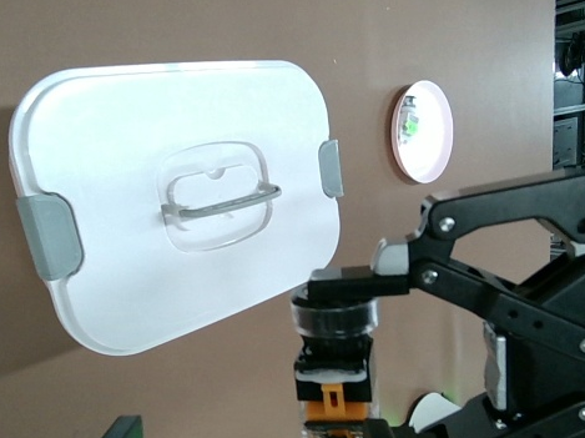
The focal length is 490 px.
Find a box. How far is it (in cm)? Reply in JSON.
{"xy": [129, 251], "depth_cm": 40.9}
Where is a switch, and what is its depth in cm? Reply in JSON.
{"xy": [336, 377], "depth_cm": 18.2}
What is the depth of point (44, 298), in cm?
51.2
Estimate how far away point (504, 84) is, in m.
1.116
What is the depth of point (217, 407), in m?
0.679
